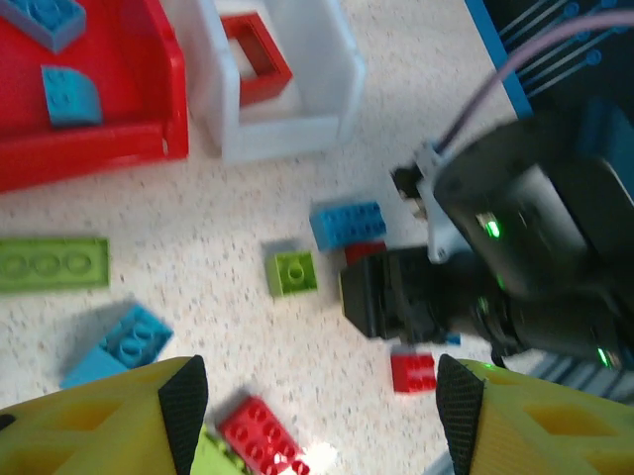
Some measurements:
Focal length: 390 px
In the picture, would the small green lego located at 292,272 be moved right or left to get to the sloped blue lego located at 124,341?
Left
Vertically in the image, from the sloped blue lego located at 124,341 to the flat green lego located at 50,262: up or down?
Up
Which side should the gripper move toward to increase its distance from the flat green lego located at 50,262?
Right
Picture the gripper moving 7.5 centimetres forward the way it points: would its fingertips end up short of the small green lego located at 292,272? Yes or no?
Yes
